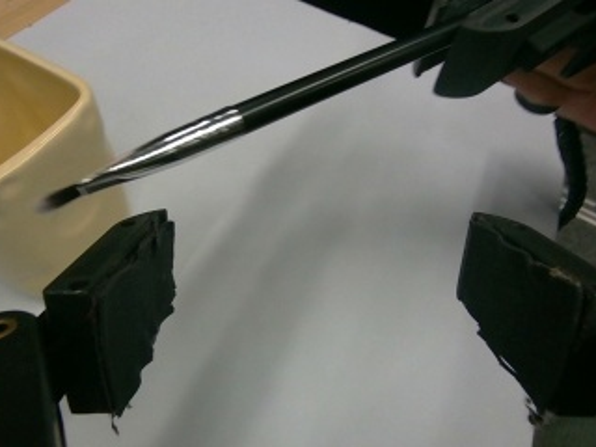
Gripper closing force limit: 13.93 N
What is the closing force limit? 13.93 N
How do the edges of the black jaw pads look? ragged and torn
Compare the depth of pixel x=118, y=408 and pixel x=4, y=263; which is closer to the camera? Pixel x=118, y=408
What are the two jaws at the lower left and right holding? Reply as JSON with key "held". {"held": null}
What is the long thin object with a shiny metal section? a brush
